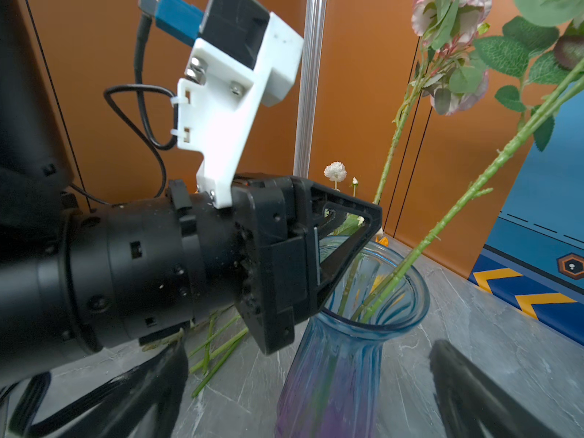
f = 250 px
The lateral offset of the blue-to-purple vase at (345, 364) from the gripper fingertips is 30 mm to the right.
In the gripper frame, the blue-to-purple vase at (345, 364)'s up/down displacement from the approach line is 91 mm down.
In the pointing direction, the distance still to close between the jaws and the blue-to-purple vase at (345, 364) is 54 mm.
